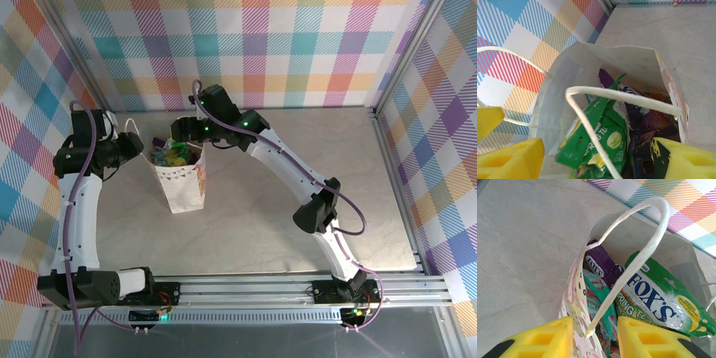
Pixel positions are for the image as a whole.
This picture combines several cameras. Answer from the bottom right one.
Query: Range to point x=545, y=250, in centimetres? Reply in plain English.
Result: Along the camera's viewing axis, point x=545, y=250 is 38.8 cm out.
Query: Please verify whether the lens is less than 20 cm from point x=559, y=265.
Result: nope
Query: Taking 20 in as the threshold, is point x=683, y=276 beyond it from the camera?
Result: nope
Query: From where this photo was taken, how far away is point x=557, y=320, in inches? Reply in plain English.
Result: Point x=557, y=320 appears at a camera distance of 3.2 in.
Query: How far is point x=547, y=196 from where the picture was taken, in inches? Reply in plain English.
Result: The camera sees point x=547, y=196 at a depth of 16.7 in.
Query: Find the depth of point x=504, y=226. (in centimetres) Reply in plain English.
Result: The distance from the camera to point x=504, y=226 is 36.1 cm.
